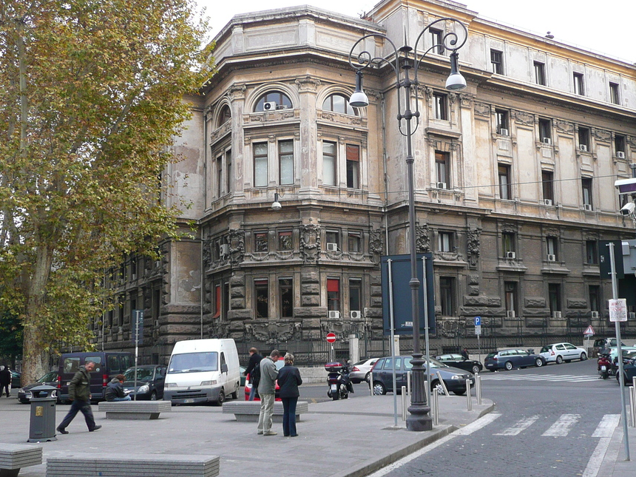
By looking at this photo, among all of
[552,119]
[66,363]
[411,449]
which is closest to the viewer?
[411,449]

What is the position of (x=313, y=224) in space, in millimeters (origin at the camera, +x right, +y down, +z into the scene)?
(-201, -742, 39457)

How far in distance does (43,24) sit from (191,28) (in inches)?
215

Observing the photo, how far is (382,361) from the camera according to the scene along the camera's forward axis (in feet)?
90.1

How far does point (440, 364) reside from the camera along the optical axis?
83.2 ft

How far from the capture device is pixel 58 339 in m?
29.3

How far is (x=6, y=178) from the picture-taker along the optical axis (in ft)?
96.1

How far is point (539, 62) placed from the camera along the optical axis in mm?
47911

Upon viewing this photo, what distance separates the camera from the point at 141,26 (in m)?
28.5

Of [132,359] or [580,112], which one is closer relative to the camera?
[132,359]

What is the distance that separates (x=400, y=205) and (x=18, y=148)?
20.1 m

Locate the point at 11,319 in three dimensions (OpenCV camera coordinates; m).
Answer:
(-24.07, 6.43, 59.60)

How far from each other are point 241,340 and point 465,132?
17.6 meters

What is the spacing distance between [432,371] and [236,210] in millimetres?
19666

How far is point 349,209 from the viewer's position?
40616 millimetres

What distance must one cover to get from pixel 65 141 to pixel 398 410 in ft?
56.4

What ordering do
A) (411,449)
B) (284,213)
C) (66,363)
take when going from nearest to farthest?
(411,449) < (66,363) < (284,213)

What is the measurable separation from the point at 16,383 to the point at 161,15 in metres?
29.0

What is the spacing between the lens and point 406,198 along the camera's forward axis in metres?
40.2

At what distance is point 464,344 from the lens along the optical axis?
41564 millimetres

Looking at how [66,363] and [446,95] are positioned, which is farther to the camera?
[446,95]

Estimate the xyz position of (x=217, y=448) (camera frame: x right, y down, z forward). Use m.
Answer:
(-1.63, 3.42, 12.07)

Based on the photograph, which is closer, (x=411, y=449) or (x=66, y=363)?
(x=411, y=449)
